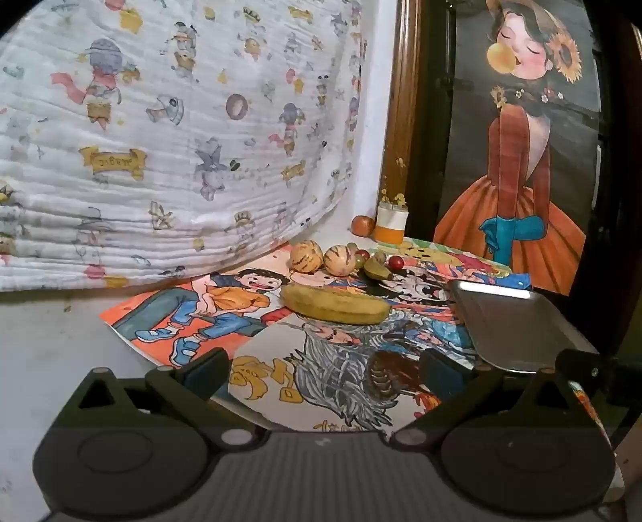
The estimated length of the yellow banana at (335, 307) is 124 mm.
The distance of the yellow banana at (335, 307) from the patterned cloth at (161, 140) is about 256 mm.
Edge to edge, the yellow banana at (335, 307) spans 38 mm.
